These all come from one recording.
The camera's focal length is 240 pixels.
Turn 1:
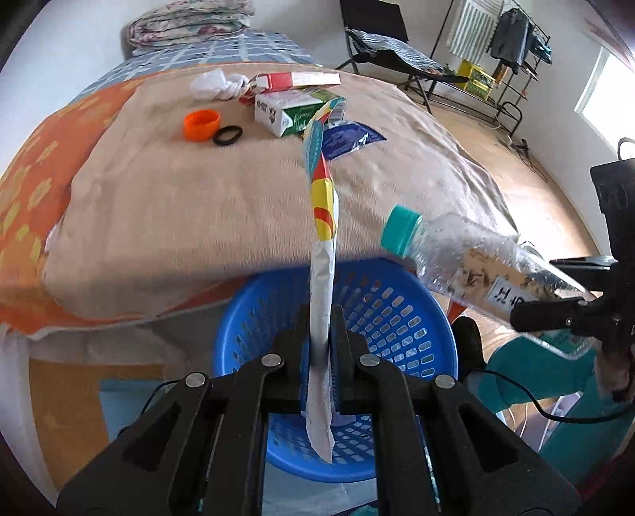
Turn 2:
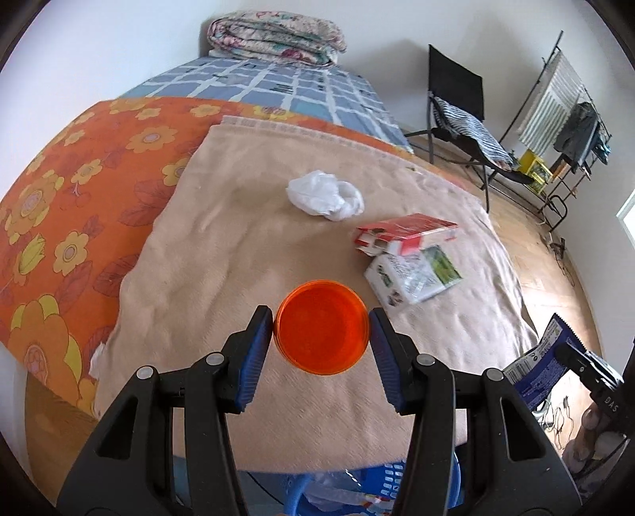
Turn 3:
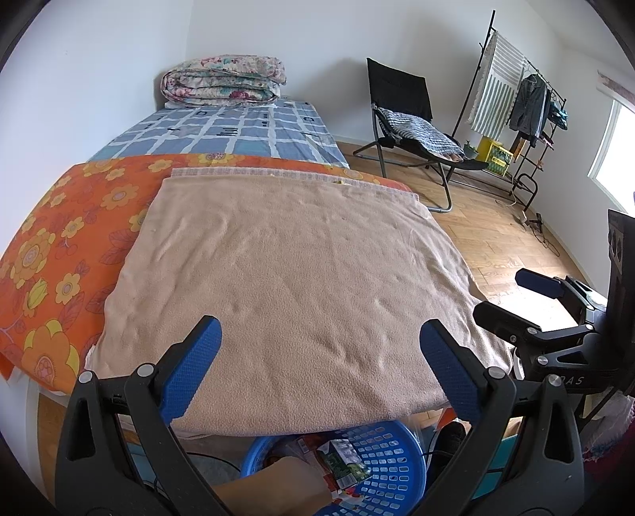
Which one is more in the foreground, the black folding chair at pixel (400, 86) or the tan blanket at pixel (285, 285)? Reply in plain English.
The nearer to the camera, of the black folding chair at pixel (400, 86) and the tan blanket at pixel (285, 285), is the tan blanket.

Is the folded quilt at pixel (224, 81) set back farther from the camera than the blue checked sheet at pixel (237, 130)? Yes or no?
yes

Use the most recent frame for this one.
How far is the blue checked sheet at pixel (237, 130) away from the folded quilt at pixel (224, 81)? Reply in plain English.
The actual distance between the blue checked sheet at pixel (237, 130) and the folded quilt at pixel (224, 81) is close to 545 millimetres.

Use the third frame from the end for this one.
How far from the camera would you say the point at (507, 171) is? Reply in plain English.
The camera is separated from the point at (507, 171) by 1270 millimetres.

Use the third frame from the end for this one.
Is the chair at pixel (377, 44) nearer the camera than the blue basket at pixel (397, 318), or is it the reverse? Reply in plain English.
Of the chair at pixel (377, 44) and the blue basket at pixel (397, 318), the camera is closer to the blue basket.

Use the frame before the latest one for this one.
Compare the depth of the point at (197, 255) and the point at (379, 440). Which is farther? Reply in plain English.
When the point at (197, 255) and the point at (379, 440) are compared by camera distance, the farther is the point at (197, 255).

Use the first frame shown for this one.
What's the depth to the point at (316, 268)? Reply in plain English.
The z-distance from the camera to the point at (316, 268) is 93 millimetres.

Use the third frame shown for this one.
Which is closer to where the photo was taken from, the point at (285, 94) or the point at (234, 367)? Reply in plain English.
In the depth comparison of the point at (285, 94) and the point at (234, 367), the closer one is the point at (234, 367).

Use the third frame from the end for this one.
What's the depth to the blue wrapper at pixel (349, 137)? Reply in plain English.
The camera is separated from the blue wrapper at pixel (349, 137) by 282 millimetres.

